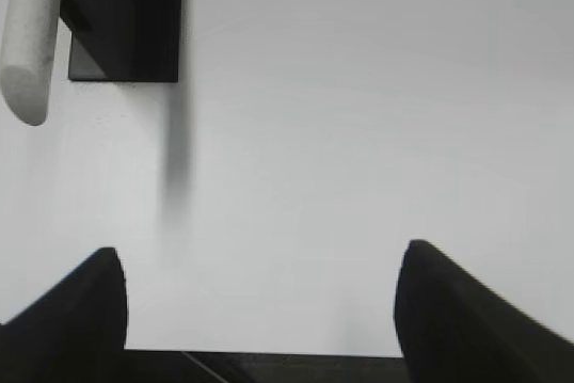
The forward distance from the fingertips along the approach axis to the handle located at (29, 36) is 13.6cm.
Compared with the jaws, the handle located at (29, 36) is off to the left.
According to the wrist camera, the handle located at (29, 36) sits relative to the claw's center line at 3.4cm up.
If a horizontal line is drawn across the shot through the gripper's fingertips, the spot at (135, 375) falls below it.
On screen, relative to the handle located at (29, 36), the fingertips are lower.
